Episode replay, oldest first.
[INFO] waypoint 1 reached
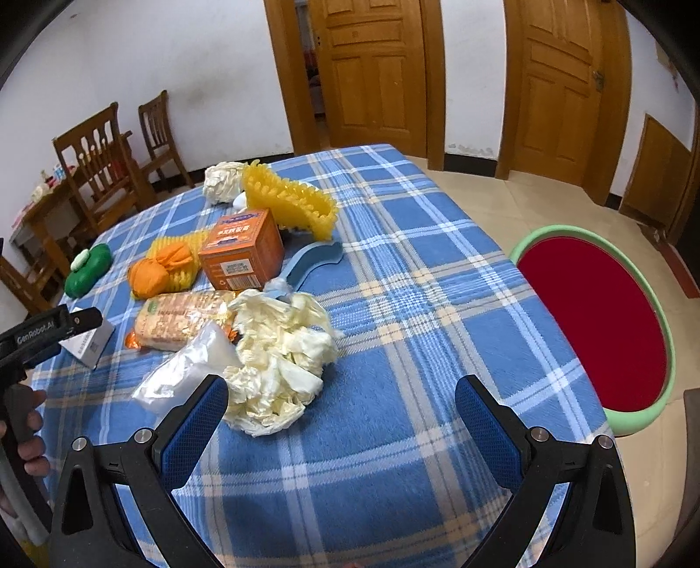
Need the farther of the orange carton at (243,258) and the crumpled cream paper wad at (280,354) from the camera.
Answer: The orange carton.
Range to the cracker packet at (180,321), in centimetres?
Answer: 15.6 centimetres.
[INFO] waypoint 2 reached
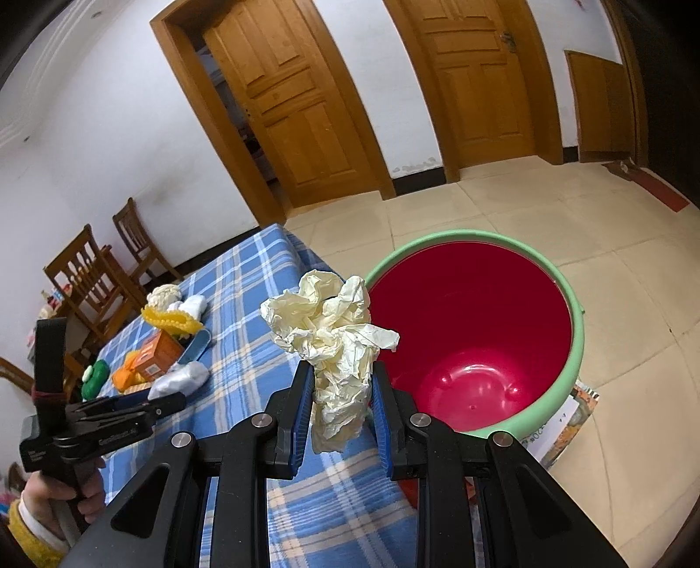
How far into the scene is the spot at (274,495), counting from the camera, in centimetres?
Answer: 13.7 centimetres.
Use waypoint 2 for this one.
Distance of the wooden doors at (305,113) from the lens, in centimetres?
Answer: 154.2 centimetres.
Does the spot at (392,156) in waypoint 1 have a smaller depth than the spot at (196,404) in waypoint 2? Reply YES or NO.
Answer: NO.
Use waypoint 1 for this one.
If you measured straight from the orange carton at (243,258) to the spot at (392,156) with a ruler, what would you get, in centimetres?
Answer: 27.7 centimetres.
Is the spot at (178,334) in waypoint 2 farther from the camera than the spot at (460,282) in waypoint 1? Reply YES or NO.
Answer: YES.
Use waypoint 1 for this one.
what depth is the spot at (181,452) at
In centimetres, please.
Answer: 6.3 centimetres.
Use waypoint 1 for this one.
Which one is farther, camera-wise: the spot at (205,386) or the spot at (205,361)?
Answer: The spot at (205,361).
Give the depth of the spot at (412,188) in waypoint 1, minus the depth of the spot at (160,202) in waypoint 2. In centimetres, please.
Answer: -142.7 centimetres.
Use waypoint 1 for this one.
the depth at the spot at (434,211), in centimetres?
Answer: 23.1 centimetres.
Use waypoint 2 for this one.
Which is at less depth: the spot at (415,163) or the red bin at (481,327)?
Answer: The red bin at (481,327).
